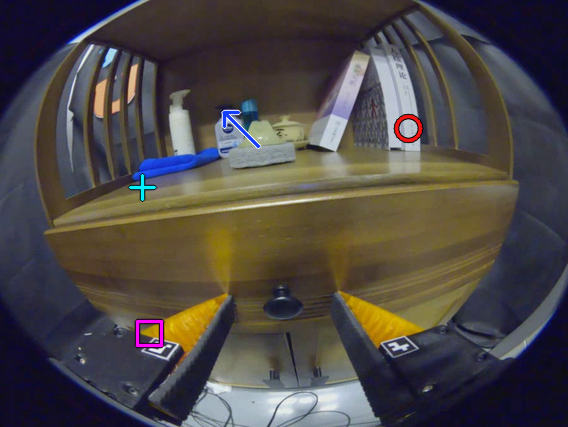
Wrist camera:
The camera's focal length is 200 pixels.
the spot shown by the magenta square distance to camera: 2.8 inches.
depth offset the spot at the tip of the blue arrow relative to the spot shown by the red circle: 4.2 inches.
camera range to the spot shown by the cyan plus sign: 7.9 inches.
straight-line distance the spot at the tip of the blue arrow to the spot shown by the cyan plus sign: 11.0 inches.
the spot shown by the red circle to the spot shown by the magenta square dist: 16.5 inches.
